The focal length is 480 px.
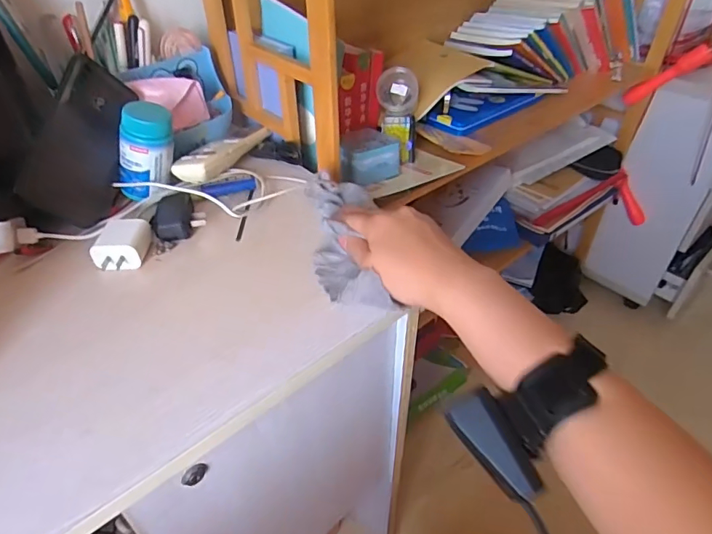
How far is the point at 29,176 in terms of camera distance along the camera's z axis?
0.428 meters

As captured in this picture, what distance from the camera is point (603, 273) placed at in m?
1.353

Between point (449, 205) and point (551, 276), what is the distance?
426 mm

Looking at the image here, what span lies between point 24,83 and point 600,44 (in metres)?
0.988

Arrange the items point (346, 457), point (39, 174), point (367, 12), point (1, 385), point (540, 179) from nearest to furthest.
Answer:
point (1, 385)
point (39, 174)
point (346, 457)
point (367, 12)
point (540, 179)

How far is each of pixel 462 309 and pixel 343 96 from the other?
409mm

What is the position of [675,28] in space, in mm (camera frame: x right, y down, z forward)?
(637, -475, 973)

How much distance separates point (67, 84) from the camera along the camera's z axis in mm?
458

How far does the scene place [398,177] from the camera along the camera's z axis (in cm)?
65.6

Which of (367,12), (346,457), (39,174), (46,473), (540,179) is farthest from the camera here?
(540,179)

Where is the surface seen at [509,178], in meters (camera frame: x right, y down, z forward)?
(0.327, -0.189, 1.033)

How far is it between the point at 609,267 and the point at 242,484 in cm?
121.8

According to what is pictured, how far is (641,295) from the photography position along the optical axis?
1.302 m

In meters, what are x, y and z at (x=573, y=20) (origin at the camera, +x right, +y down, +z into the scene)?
(0.389, -0.441, 0.868)

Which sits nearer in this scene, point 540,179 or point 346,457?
point 346,457

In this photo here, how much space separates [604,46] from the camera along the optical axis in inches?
38.22

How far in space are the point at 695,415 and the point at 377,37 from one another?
4.126 ft

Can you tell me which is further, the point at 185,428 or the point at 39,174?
the point at 39,174

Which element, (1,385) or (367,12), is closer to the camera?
(1,385)

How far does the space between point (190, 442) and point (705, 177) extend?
1.194 metres

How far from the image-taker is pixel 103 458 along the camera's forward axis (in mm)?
306

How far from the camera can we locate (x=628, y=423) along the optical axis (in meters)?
0.271

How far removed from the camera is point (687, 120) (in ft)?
3.611
